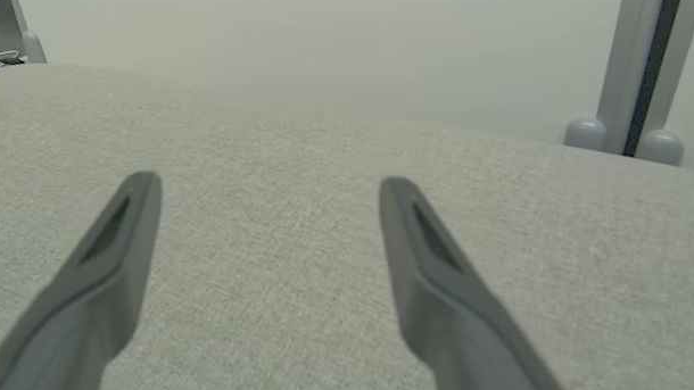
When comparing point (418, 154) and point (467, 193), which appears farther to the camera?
point (418, 154)

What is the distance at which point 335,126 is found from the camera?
1.287 ft

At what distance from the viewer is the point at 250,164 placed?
34.1 centimetres

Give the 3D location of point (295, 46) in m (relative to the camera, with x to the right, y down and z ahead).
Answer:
(-0.071, -0.202, 0.736)

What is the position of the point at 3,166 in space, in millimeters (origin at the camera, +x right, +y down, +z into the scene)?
(-232, -19, 349)

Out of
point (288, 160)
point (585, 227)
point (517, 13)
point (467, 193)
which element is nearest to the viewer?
point (585, 227)

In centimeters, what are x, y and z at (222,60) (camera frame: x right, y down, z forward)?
(-18.8, -20.3, 81.0)

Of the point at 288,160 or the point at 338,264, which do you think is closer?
the point at 338,264

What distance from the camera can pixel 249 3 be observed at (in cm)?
73.2

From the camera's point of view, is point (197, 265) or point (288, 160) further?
point (288, 160)

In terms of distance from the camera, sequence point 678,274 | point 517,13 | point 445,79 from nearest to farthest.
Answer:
point 678,274 → point 517,13 → point 445,79

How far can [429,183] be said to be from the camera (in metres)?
0.32

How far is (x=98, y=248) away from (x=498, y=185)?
268mm

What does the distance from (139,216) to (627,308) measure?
21.7cm

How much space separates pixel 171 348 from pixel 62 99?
32.4 cm

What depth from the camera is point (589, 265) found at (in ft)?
0.87

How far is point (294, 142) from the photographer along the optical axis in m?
0.37

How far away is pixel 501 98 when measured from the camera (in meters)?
0.65

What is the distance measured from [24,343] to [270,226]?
22.2 cm

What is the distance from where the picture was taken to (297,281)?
25.5 cm

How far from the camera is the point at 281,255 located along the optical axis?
269 millimetres

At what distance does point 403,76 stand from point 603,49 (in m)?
0.22

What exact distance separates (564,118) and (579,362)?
46.2 cm
